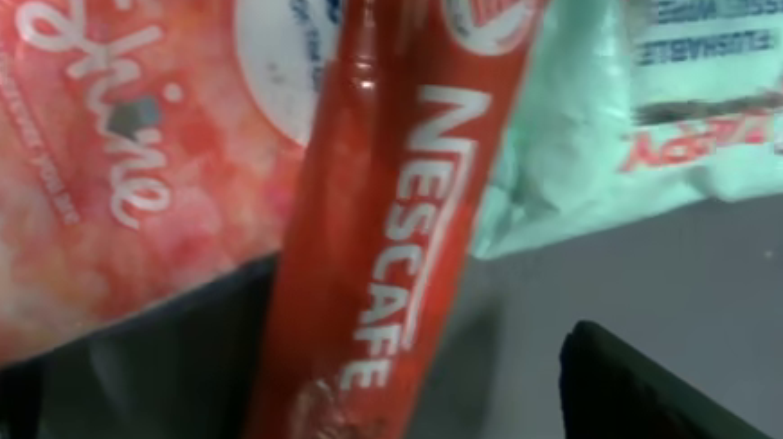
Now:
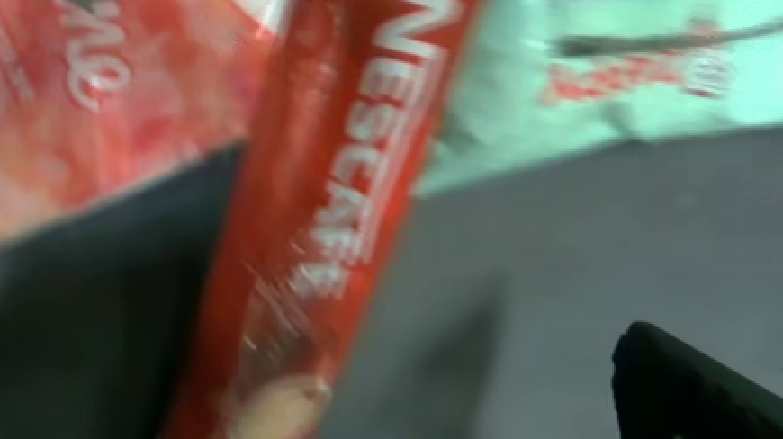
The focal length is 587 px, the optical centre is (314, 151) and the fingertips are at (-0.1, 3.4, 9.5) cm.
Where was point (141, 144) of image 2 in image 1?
[179, 261]
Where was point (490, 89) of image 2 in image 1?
[570, 157]
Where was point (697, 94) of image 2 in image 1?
out of view
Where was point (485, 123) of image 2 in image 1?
[562, 190]
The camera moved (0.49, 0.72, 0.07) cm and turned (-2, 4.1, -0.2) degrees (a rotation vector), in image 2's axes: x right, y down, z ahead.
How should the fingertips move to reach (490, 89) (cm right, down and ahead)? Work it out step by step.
Match in image 1: (570, 157)
Lens distortion: small
Corrected for the turn = (570, 157) rotated by (2, -4.1, 0.2) degrees = (521, 137)
Parallax in y = 137 - 89 = 48 px
Pixels from centre = 137 - 151 = -14 px
Depth = (focal length * move down - pixels from centre * move ahead) / parallax = (587 * 0.72 - (-14) * 0.07) / 48 = (422.64 - (-0.98)) / 48 = 423.62 / 48 = 8.8 cm
Right of the camera = (x - centre x) * depth / focal length = (490 - 314) * 8.8 / 587 = 2.6 cm
Down from the camera = (y - centre y) * depth / focal length = (89 - 151) * 8.8 / 587 = -0.9 cm
Offset = (right, down, depth) - fingertips = (2.6, -0.9, 8.8) - (-0.1, 3.4, 9.5) = (2.7, -4.3, -0.7) cm
If I closed now, would that point be between the fingertips? no
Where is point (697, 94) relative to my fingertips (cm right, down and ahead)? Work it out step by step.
Match in image 1: out of view, so can't triangulate
Depth: about 10.8 cm
Right of the camera = (x - centre x) * depth / focal length = (697 - 314) * 10.8 / 587 = 7.0 cm
Down from the camera = (y - centre y) * depth / focal length = (94 - 151) * 10.8 / 587 = -1.0 cm
Offset = (right, down, depth) - fingertips = (7.0, -1.0, 10.8) - (-0.1, 3.4, 9.5) = (7.1, -4.4, 1.3) cm
If I closed now, would that point be between the fingertips? no
